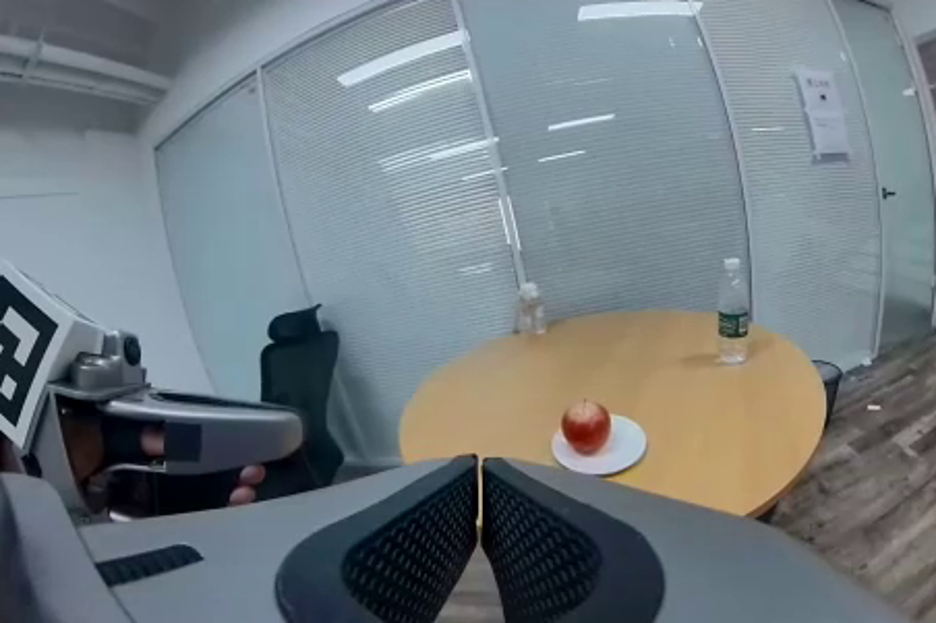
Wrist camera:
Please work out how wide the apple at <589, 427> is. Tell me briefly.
The breadth of the apple at <589, 427> is about 7.7 cm.

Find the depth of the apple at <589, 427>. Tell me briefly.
Along the camera's viewing axis, the apple at <589, 427> is 42.3 cm out.

